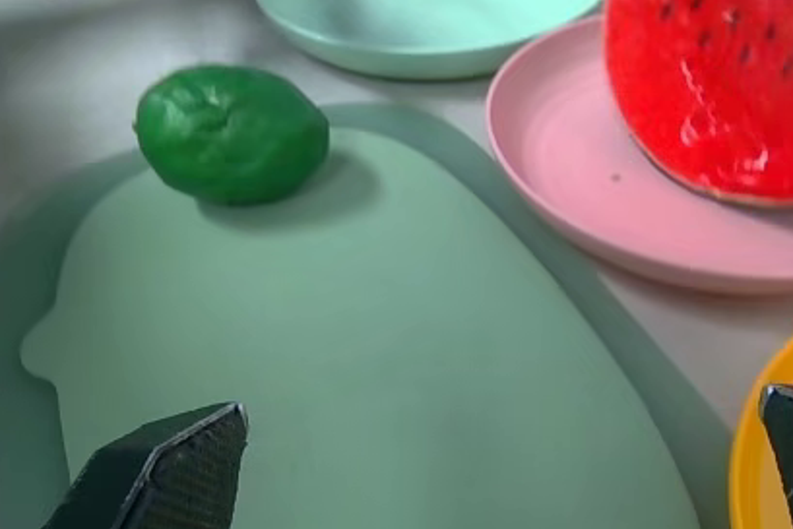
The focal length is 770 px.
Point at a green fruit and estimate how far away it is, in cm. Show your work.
Position in the image: (229, 136)
Edges: (138, 135), (328, 135)
Span in pixels = 328 − 138 = 190 px
Physical span ≈ 7.0 cm
Distance = focal length × physical span ÷ span in pixels = 770 × 7.0 ÷ 190 = 28.4 cm
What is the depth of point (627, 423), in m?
0.237
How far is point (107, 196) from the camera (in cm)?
31.7
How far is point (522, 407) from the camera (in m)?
0.243
